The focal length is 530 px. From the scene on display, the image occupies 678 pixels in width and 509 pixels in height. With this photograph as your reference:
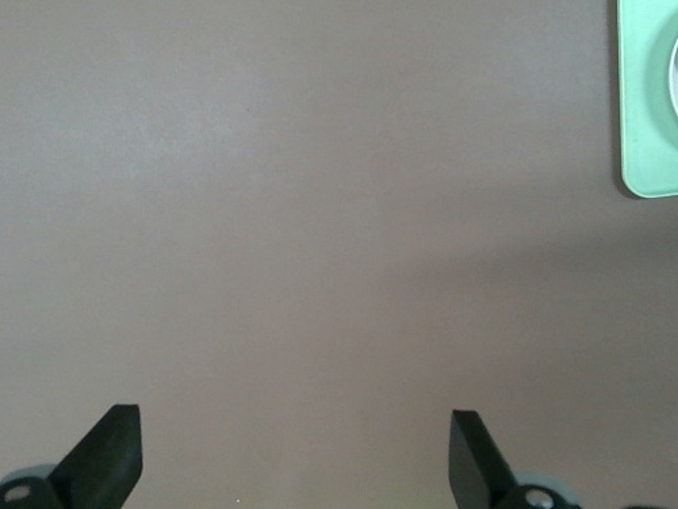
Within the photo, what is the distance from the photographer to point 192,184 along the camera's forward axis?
2.068 feet

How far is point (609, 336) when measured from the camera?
668 mm

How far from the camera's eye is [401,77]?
608 millimetres

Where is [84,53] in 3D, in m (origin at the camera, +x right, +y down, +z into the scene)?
(-0.299, -0.236, 0.600)

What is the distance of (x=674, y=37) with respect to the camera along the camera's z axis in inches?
23.51

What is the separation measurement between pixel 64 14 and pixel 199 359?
1.456 ft

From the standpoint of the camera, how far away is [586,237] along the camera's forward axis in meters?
0.645

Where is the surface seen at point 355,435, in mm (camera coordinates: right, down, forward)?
(21, 236, 692)

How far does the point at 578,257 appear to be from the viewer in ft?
2.131

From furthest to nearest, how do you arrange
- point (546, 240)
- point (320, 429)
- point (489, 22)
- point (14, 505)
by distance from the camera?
point (320, 429)
point (546, 240)
point (489, 22)
point (14, 505)

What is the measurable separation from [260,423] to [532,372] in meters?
0.357

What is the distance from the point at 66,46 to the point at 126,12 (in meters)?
0.082

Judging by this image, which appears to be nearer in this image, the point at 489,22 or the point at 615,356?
the point at 489,22

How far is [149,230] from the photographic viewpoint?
641mm

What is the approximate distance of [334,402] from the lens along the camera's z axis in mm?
683

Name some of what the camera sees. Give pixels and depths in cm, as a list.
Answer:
- tray (643, 73): 60.6 cm

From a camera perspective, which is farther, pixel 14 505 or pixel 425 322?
pixel 425 322

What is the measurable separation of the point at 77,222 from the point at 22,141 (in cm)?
11.6
